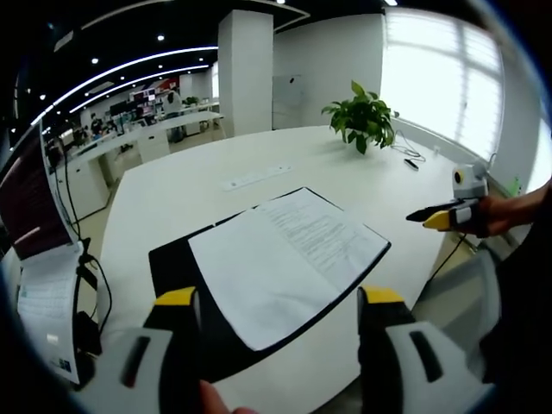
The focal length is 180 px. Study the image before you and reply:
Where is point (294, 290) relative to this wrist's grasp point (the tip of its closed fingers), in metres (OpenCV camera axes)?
(0.025, 0.085, 0.174)

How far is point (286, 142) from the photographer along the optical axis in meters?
0.972

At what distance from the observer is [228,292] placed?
0.288m

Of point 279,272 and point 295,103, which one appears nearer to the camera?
point 279,272

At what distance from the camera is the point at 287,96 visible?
302.2 cm

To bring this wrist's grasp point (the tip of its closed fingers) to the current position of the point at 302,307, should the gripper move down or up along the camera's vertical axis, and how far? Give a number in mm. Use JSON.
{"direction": "down", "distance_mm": 105}

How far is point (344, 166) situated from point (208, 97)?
7.528 metres

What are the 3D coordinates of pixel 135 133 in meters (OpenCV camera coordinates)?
(-2.071, -1.076, 1.881)

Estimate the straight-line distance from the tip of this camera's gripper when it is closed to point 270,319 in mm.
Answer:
179

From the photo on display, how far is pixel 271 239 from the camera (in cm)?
38.8

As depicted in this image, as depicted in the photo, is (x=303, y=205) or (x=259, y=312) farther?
(x=303, y=205)

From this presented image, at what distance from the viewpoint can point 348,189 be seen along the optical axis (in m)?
0.576

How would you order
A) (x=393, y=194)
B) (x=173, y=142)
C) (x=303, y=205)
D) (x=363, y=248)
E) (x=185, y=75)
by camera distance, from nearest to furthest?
(x=363, y=248) < (x=303, y=205) < (x=393, y=194) < (x=173, y=142) < (x=185, y=75)

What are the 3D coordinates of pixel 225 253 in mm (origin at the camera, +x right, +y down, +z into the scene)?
(-109, 96, 360)

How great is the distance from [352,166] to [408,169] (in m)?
0.363

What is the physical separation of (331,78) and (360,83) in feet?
1.719

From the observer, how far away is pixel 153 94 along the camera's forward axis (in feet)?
10.426

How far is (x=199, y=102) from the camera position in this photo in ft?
14.878

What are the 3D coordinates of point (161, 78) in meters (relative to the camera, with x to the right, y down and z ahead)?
(-4.477, -4.935, 4.589)

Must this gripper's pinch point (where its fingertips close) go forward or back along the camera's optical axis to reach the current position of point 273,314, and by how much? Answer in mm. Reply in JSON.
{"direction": "forward", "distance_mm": 140}

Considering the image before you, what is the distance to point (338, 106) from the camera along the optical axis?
3.035ft

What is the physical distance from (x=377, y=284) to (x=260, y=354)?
0.814ft

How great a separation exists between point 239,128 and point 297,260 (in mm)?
2841

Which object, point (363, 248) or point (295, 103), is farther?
point (295, 103)

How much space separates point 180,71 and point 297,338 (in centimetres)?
813.6

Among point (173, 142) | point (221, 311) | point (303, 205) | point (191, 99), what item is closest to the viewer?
point (221, 311)

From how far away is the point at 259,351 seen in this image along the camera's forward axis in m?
0.207
